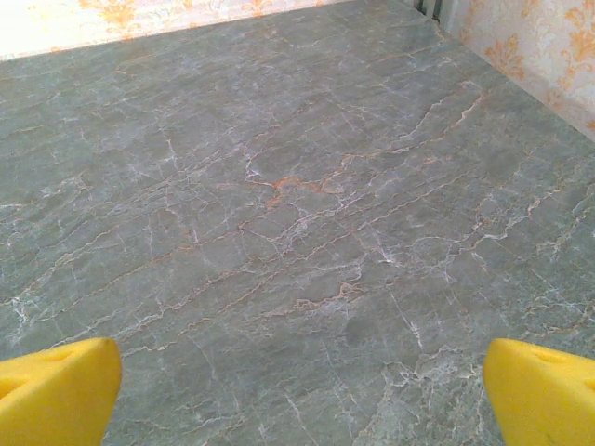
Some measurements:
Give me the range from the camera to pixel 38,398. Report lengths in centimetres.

6.7 centimetres

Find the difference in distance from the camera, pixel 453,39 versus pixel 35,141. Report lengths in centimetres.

7.2 centimetres

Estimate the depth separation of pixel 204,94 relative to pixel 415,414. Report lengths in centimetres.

15.9 centimetres

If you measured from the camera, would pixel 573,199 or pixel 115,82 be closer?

pixel 573,199

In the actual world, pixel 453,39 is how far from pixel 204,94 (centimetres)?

23.7 centimetres

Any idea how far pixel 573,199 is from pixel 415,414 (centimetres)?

15.8 centimetres

